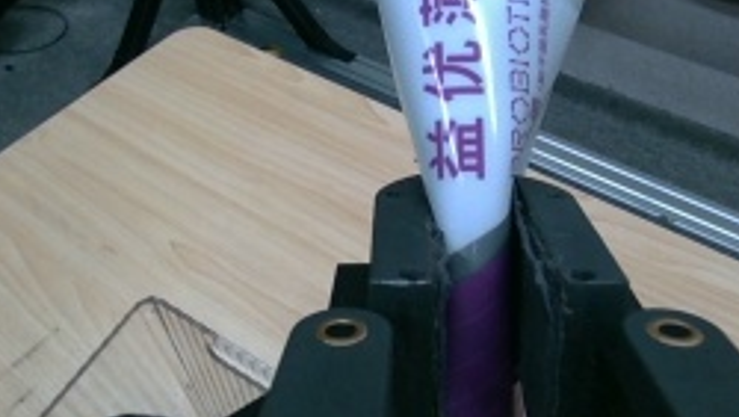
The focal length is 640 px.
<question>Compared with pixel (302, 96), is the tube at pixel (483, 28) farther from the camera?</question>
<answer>No</answer>
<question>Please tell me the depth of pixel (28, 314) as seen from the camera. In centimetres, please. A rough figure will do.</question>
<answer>39cm</answer>
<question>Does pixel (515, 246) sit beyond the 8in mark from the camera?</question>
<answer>No</answer>
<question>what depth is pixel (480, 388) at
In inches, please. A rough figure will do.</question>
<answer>4in</answer>
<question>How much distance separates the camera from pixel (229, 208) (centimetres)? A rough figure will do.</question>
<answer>43cm</answer>
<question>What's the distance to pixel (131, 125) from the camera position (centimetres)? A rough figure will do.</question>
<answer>49cm</answer>
